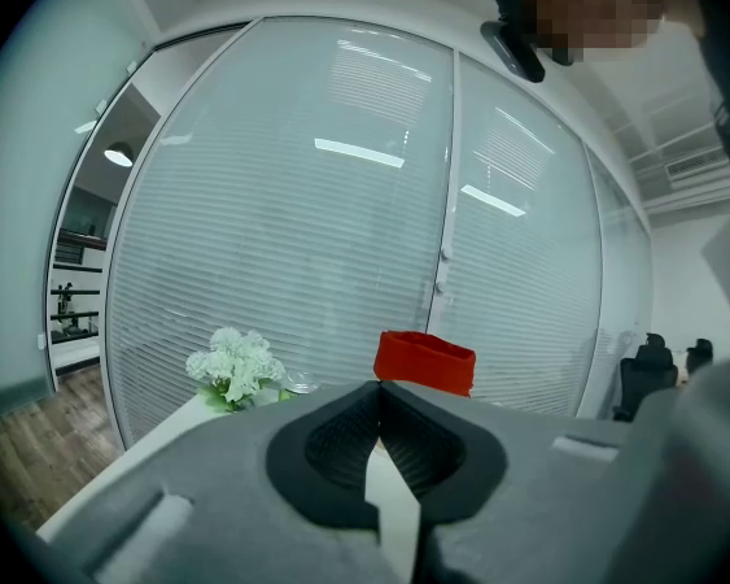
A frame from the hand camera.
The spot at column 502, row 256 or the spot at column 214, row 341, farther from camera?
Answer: the spot at column 502, row 256
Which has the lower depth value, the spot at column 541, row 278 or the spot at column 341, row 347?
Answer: the spot at column 341, row 347
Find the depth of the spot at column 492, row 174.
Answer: 552 mm
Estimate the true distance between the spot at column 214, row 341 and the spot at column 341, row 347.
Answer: 293 mm
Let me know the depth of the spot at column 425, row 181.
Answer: 528 mm
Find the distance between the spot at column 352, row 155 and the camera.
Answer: 500 mm
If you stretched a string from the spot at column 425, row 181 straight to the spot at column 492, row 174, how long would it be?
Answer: 282 mm
